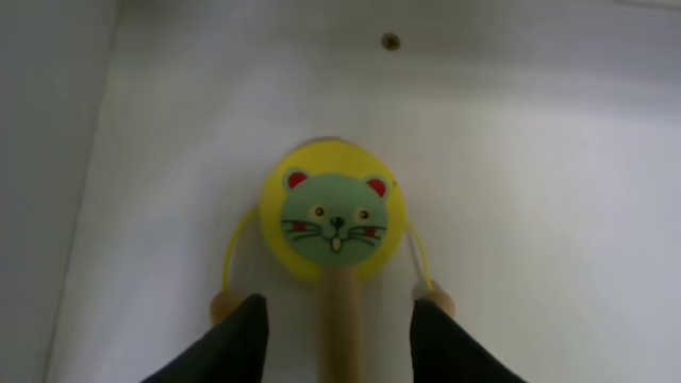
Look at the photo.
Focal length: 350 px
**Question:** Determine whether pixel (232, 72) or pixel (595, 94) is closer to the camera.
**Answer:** pixel (232, 72)

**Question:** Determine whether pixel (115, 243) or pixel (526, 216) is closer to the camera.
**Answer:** pixel (115, 243)

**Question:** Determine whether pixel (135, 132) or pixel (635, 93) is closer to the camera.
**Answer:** pixel (135, 132)

